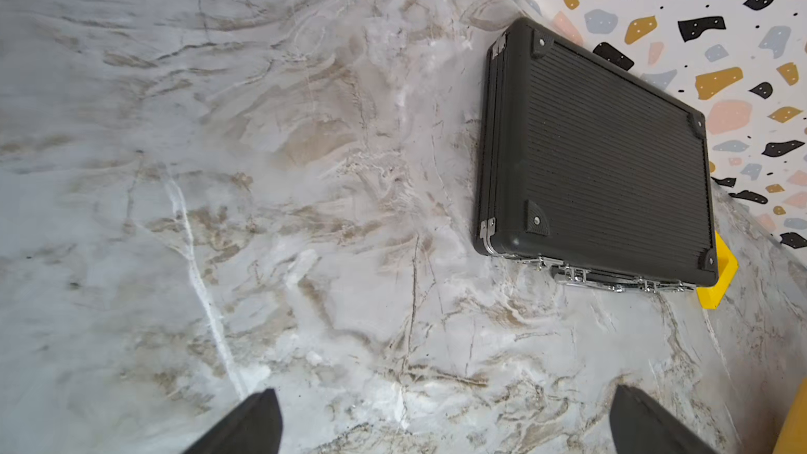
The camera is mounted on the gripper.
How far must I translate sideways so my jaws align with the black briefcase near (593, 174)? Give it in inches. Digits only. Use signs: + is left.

-5.3

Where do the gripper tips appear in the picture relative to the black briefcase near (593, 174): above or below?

below

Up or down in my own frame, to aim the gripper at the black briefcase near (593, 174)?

down

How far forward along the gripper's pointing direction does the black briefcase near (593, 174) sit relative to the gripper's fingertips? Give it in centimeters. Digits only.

23.8

